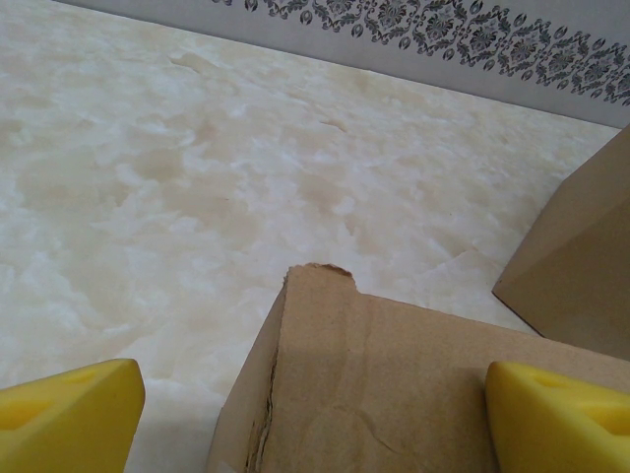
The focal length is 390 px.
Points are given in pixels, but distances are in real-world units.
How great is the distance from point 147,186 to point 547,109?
0.553 metres

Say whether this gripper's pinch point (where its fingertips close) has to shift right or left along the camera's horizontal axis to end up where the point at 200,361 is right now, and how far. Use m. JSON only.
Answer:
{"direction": "left", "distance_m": 0.063}

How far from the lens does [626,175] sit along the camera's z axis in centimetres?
25.8

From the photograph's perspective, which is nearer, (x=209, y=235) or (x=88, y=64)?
(x=209, y=235)

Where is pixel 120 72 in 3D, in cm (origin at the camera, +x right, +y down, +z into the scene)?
(-16.0, -14.2, 32.6)

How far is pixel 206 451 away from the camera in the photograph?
0.198 m

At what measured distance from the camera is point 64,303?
21.8 cm

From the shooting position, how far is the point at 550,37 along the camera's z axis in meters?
0.463

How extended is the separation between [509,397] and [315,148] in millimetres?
284

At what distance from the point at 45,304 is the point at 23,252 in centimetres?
3.7

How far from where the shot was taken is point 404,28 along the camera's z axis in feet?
1.442

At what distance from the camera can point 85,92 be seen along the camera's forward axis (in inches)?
11.97

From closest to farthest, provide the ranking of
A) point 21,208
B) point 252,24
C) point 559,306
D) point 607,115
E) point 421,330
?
point 421,330
point 21,208
point 559,306
point 252,24
point 607,115

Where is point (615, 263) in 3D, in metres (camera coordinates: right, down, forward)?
(0.202, 0.016, 0.251)

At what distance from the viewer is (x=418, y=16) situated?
1.409 ft

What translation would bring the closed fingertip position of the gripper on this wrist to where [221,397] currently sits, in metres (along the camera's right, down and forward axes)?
(-0.049, 0.053, 0.120)

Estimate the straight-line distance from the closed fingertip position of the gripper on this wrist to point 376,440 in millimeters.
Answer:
22

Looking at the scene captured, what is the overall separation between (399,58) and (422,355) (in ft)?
1.504

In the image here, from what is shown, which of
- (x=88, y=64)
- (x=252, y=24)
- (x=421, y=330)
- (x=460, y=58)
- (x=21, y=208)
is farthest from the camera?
(x=460, y=58)

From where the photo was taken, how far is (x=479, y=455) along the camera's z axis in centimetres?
8.4

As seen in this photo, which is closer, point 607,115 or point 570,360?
point 570,360

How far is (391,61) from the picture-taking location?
1.539 feet

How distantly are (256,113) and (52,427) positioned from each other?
315 millimetres

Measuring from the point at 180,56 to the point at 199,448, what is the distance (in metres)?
0.326

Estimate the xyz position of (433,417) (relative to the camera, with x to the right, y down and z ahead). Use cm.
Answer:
(2.7, 3.9, 8.4)

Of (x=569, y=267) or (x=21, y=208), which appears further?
(x=569, y=267)

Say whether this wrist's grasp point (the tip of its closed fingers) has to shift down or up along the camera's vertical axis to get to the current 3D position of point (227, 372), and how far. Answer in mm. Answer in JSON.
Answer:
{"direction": "down", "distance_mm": 42}
